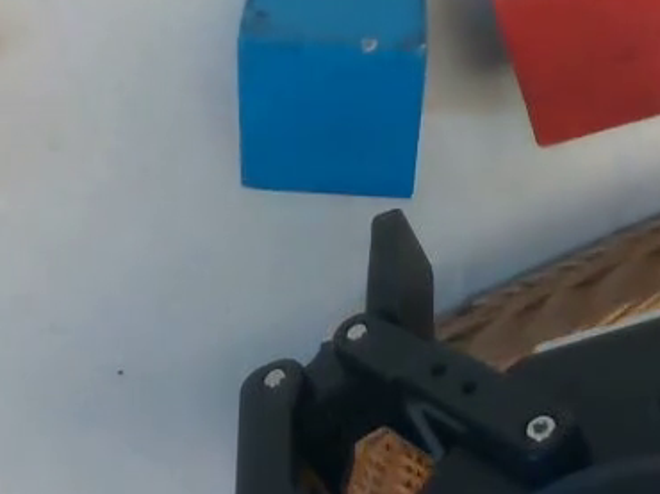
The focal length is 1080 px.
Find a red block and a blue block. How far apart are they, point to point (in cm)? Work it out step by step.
Red block: at (596, 4), depth ≈ 27.4 cm
Blue block: at (332, 77), depth ≈ 28.8 cm
Gap in the image plane ≈ 7.0 cm
Depth gap = 28.8 - 27.4 = 1.4 cm
Distance = sqrt(gap in the image plane^2 + depth gap^2) = sqrt(7.0^2 + 1.4^2) = 7.1 cm
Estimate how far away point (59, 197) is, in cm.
37.4
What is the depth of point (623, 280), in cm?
35.9
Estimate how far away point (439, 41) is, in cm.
33.7
